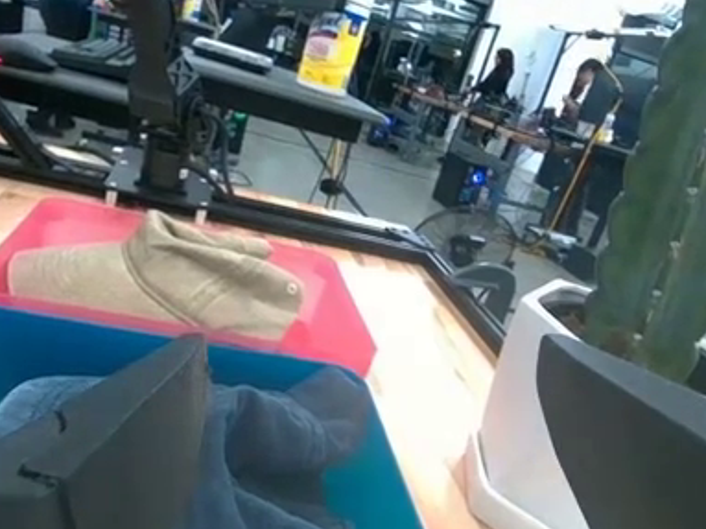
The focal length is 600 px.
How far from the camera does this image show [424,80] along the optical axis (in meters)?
4.849

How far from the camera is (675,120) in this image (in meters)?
0.317

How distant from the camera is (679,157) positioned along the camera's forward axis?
32.0 centimetres

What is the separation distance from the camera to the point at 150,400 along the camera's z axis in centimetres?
7.6

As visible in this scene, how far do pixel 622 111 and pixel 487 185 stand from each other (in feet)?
2.973

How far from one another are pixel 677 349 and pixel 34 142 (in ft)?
2.259

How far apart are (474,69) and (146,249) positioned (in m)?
4.811

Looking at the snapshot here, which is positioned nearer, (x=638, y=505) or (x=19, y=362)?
(x=638, y=505)

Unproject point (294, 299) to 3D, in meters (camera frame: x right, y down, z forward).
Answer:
(-0.041, 0.024, 0.410)

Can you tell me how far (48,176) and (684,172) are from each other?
2.168ft

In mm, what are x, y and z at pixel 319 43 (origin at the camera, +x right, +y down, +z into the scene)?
(-65, -427, 1141)

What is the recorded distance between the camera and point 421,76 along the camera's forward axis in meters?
4.851

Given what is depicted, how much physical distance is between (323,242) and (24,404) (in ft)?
1.898

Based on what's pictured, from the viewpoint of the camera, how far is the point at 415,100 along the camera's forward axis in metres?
4.703

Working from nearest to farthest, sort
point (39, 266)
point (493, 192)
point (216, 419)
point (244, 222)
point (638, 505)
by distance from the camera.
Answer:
point (638, 505) < point (216, 419) < point (39, 266) < point (244, 222) < point (493, 192)

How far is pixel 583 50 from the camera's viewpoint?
4462 mm

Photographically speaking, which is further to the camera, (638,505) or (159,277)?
(159,277)

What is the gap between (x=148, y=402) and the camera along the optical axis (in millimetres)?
76

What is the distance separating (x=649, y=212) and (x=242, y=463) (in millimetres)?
256

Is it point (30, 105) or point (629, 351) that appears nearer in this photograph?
point (629, 351)

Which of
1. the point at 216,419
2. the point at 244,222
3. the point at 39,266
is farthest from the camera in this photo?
the point at 244,222

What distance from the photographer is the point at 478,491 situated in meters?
0.393

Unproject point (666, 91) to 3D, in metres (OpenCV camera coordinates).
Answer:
(0.165, -0.092, 0.319)
